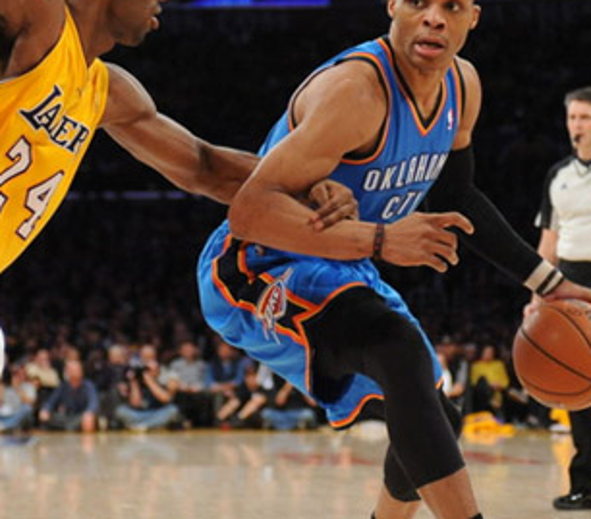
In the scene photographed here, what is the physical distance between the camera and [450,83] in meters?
4.23

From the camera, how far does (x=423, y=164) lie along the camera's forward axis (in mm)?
4164

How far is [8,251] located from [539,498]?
453cm

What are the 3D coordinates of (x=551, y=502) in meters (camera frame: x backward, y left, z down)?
(-7.37, -1.26, 1.20)

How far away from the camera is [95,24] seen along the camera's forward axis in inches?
141

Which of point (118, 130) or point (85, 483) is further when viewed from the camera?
point (85, 483)

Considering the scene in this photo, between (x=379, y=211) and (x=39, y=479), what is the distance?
5.12 meters

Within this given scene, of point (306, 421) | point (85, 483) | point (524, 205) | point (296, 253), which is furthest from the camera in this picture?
point (524, 205)

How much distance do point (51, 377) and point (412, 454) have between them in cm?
1221

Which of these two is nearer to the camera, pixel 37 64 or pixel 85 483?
pixel 37 64

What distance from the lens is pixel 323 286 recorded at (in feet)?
13.2

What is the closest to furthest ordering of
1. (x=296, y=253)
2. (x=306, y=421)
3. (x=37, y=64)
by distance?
1. (x=37, y=64)
2. (x=296, y=253)
3. (x=306, y=421)

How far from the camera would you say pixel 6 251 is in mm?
3693

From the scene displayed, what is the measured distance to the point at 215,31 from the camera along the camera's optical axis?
90.4 ft

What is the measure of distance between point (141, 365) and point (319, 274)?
38.7 ft

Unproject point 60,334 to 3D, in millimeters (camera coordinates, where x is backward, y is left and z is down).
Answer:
(-19080, 3066, 986)

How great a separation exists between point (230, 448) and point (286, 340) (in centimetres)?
805

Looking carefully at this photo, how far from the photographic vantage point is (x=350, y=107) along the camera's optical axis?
12.7 ft

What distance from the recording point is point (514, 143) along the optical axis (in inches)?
969

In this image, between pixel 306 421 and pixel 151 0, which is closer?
pixel 151 0

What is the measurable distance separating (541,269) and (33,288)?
19.8 metres

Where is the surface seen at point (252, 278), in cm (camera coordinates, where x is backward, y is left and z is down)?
(-423, 13, 6)

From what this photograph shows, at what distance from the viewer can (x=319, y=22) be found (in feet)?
88.5
